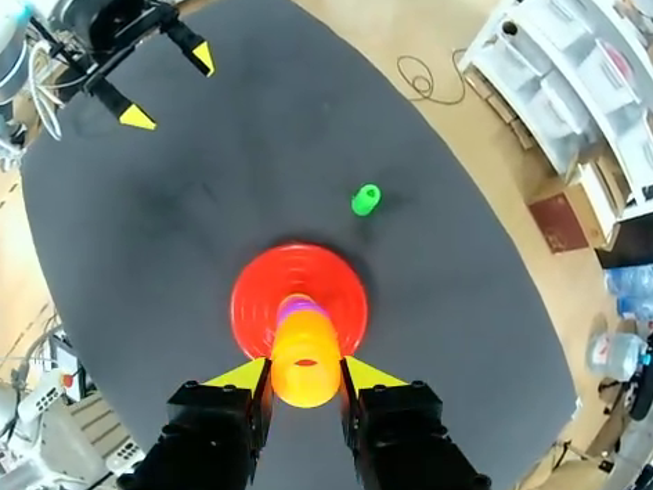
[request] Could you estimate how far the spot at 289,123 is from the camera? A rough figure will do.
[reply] 16 inches
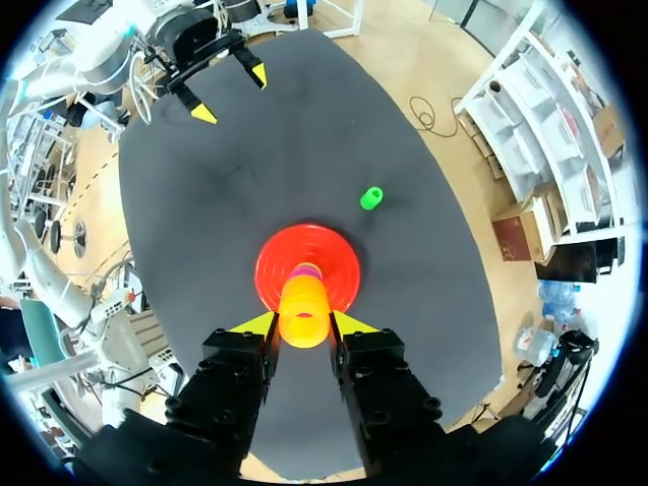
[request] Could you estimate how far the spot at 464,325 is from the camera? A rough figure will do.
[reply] 14 inches
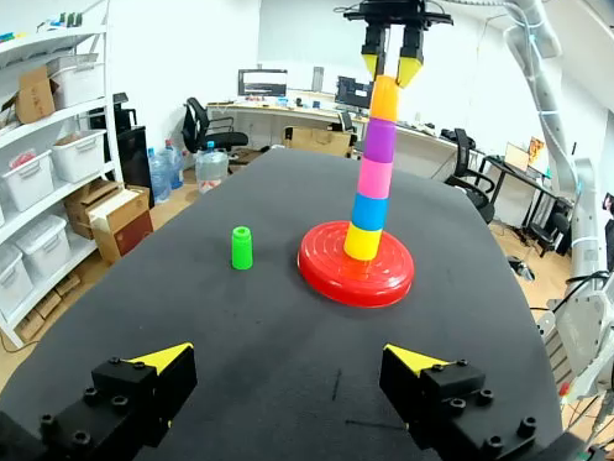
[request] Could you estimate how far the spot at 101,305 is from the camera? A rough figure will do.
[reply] 10 inches
